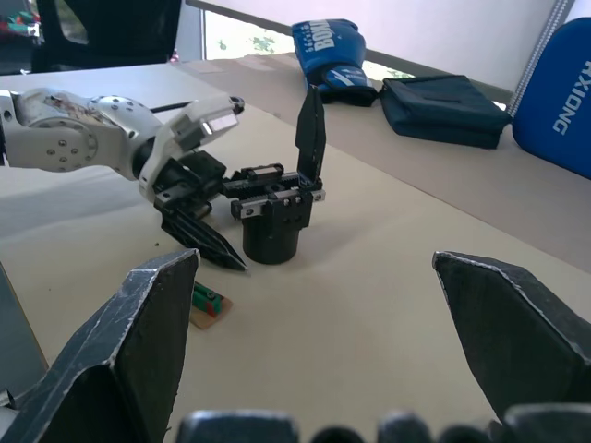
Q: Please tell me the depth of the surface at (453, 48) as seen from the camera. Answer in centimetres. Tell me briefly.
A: The depth is 84.0 cm.
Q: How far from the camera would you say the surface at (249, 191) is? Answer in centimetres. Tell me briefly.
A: Maybe 26.8 cm.
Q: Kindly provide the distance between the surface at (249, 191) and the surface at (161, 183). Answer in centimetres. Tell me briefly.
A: Around 7.5 cm.
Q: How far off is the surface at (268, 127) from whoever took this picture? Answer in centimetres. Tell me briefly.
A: 53.2 cm from the camera.
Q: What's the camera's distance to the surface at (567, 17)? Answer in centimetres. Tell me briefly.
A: Estimated at 68.6 cm.
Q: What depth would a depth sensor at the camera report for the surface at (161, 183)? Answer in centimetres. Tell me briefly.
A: It's 28.5 cm away.
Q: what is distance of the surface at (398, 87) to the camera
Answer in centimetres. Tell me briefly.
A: It's roughly 67.0 cm from the lens.
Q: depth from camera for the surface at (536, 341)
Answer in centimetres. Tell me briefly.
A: 6.5 cm, roughly.
